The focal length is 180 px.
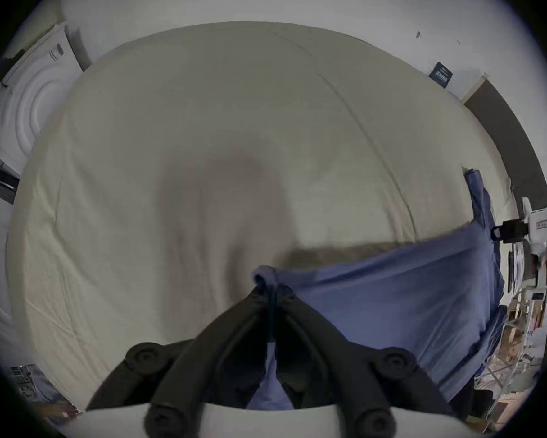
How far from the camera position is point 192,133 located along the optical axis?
168mm

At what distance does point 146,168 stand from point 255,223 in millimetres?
135

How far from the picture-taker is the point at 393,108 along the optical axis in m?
0.233

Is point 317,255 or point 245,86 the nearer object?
point 317,255

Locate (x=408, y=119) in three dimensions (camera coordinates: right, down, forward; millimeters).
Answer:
(254, -185, 231)

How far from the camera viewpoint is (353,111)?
0.206 metres

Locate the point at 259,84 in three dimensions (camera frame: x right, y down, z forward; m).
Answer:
(-0.019, -0.192, 0.203)

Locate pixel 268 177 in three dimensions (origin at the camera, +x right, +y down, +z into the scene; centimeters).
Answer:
(-0.5, -3.9, 16.2)

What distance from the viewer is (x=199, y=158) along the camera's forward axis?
0.160 metres

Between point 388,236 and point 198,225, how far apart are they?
7.32 inches

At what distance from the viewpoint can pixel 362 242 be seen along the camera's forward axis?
155 mm

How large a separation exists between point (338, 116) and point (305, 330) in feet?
0.777

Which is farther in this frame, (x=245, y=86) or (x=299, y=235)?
(x=245, y=86)

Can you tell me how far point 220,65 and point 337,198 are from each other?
0.292 m

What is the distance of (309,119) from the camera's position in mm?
189

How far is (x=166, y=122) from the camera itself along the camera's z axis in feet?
0.559

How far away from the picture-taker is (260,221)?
15.0 centimetres

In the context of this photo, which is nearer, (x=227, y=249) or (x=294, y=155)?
(x=227, y=249)

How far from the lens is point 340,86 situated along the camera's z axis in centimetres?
22.5

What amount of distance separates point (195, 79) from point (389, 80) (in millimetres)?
433

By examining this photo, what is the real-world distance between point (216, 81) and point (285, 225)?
233mm
